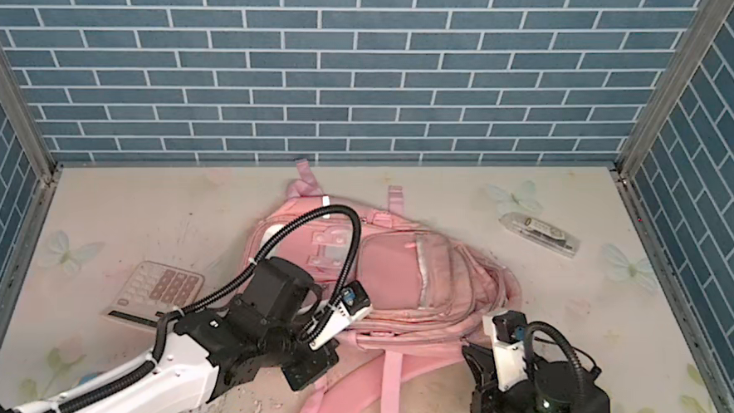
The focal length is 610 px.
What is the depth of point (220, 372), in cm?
59.6
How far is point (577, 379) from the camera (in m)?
0.573
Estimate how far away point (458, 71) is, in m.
1.101
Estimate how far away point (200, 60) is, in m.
1.079
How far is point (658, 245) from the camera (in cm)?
118.0
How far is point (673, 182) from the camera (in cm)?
113.7
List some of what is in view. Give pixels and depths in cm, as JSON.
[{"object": "clear plastic pen box", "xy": [548, 235], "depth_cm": 111.4}]
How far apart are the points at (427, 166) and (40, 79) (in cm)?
76.6
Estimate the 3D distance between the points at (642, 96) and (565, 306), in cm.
44.2
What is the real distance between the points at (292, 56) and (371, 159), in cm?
30.3
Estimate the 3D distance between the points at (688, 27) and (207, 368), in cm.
98.4
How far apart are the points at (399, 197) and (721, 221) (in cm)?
53.7
